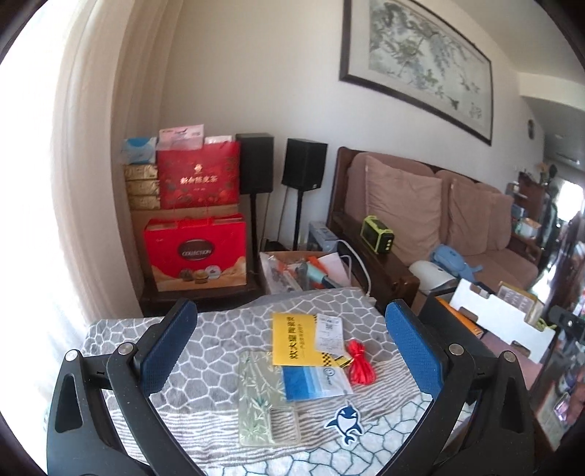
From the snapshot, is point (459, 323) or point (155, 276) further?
point (155, 276)

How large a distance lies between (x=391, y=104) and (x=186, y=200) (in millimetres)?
1218

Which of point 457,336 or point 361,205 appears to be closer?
point 457,336

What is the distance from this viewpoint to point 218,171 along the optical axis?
674mm

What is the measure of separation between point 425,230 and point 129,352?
1209 millimetres

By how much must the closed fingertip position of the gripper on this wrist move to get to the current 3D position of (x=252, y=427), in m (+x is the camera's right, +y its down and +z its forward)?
(-0.047, 0.205, 0.072)

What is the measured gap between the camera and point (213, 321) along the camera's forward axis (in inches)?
14.65

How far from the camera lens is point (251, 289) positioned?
74.7 cm

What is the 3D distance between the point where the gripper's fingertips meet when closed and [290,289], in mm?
633

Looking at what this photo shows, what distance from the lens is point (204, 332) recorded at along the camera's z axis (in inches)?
13.65

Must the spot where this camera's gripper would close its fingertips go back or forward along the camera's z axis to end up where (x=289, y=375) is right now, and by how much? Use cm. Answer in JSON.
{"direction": "forward", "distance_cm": 14.9}

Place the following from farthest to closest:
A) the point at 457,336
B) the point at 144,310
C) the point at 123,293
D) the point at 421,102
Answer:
the point at 421,102 → the point at 144,310 → the point at 123,293 → the point at 457,336

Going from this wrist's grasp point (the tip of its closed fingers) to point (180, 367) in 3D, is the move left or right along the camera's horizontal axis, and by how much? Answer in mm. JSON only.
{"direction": "left", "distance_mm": 169}

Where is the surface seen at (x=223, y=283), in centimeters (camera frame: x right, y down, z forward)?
(-23.0, 16.5, 73.8)

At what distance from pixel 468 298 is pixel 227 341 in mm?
455

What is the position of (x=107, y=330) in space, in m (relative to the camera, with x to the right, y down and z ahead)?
(-0.342, 0.177, 0.288)

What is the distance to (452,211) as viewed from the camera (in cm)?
114.7

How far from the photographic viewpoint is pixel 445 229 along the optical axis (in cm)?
116.6

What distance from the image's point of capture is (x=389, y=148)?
119.4 centimetres

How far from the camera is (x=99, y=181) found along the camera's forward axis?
372 millimetres

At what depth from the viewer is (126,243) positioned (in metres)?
0.550

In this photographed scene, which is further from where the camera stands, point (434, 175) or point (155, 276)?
point (434, 175)

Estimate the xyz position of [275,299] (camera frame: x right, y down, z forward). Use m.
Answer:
(-0.034, 0.139, 0.481)

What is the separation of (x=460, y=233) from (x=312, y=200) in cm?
97.5

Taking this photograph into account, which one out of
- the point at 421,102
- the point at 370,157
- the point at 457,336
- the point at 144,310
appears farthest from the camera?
the point at 421,102

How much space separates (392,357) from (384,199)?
786 mm

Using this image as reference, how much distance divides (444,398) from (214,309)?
29.82 inches
